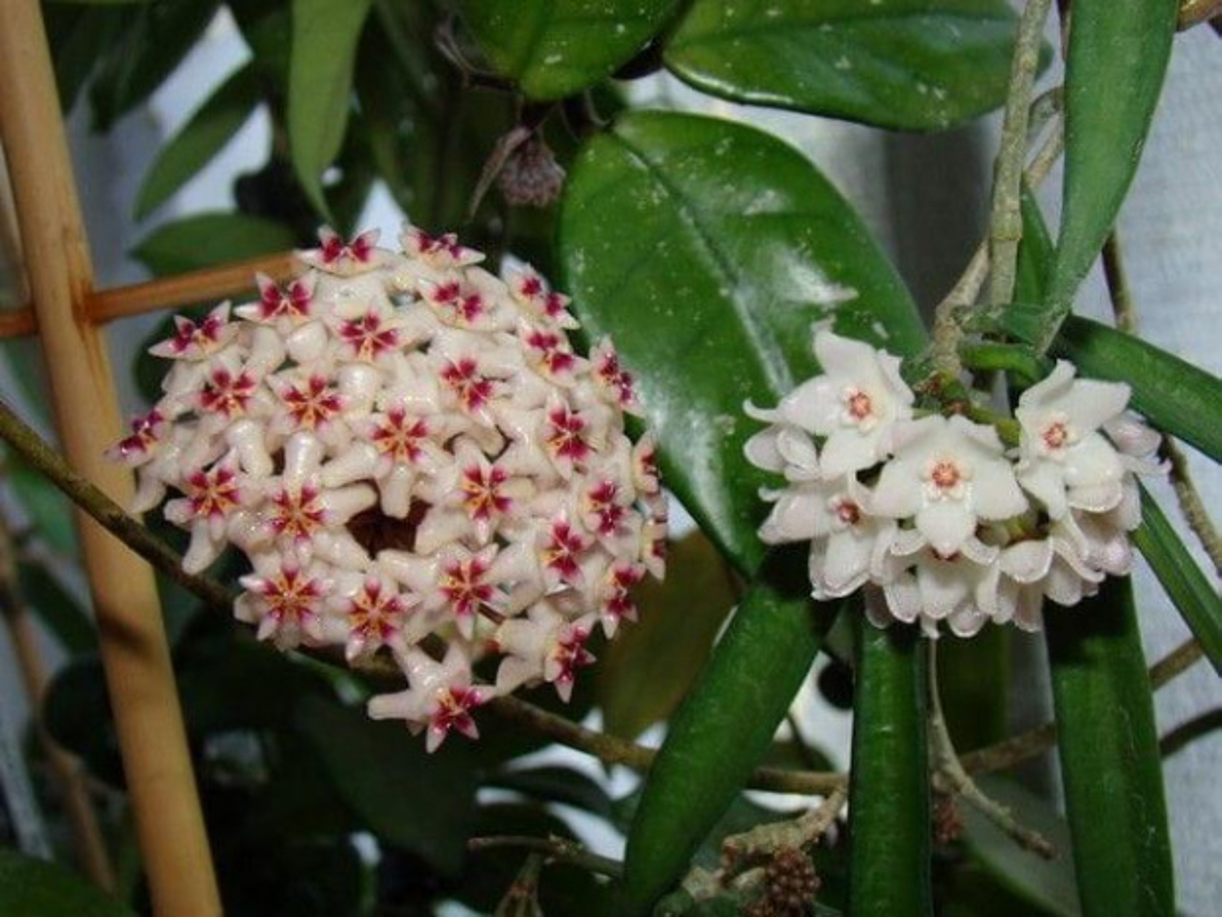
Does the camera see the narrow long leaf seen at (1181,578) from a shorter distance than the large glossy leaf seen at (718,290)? Yep.
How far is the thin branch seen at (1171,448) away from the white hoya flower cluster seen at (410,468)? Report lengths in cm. Approx. 12.6cm.
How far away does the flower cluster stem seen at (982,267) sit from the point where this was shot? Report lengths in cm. Approx. 35.5cm.
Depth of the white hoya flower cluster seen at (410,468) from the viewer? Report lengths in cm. Approx. 34.7cm.
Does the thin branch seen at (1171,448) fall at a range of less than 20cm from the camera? Nope.
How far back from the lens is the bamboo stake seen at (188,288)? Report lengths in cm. Approx. 39.2cm.
